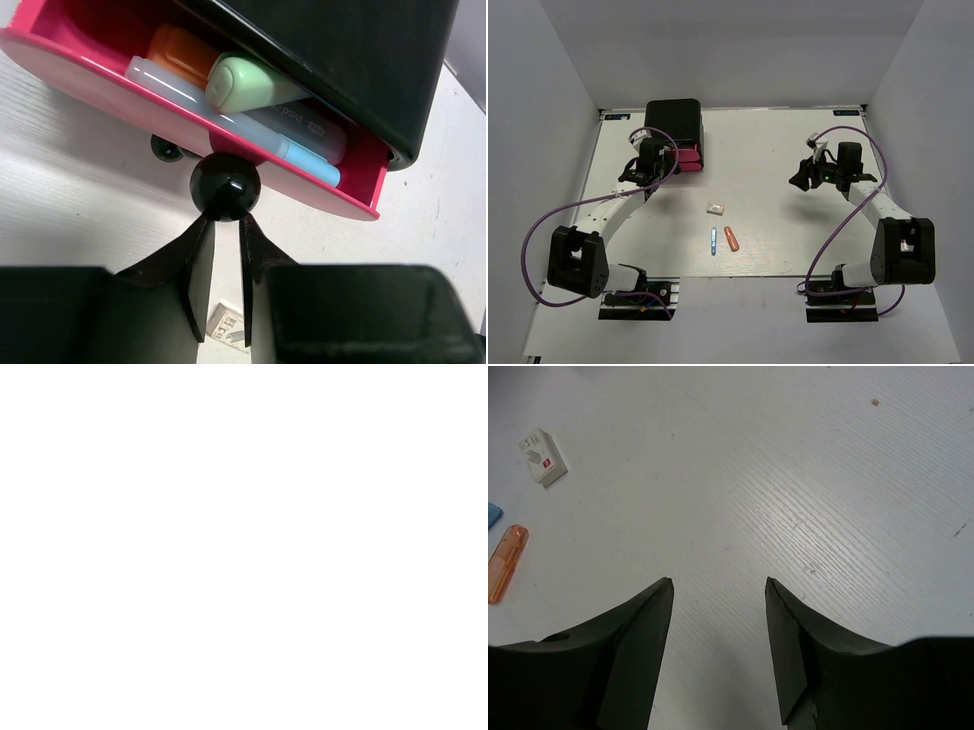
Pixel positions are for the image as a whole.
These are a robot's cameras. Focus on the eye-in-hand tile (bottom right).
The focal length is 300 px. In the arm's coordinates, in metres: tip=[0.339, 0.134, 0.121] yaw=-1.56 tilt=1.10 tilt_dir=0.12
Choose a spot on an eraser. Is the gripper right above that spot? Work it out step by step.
Eraser: pixel (542, 457)
Where the gripper would land: (750, 597)
Error right in the image: about -0.215 m
Error up in the image: about 0.145 m
Image right, in the arm's axes = (cos(yaw), sin(yaw)) = (cos(-1.56), sin(-1.56)) = (0.011, -1.000)
Image up, in the arm's axes = (-sin(yaw), cos(yaw)) = (1.000, 0.011)
Move = error right * image right + error up * image up = -0.215 * (0.011, -1.000) + 0.145 * (1.000, 0.011) = (0.143, 0.217) m
Target = tip + move = (0.339, 0.134) + (0.143, 0.217) = (0.482, 0.351) m
Distance to move = sqrt(0.143^2 + 0.217^2) = 0.260 m
Lined up (within 0.02 m)? 0.260 >= 0.02, so no
